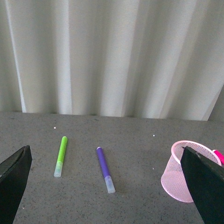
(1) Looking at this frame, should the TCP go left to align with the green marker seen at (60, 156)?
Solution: Yes.
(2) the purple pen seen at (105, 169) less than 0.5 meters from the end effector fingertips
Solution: Yes.
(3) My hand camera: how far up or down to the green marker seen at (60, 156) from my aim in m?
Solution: 0.257 meters down.
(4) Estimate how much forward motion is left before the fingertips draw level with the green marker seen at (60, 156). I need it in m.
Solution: ~0.277 meters.
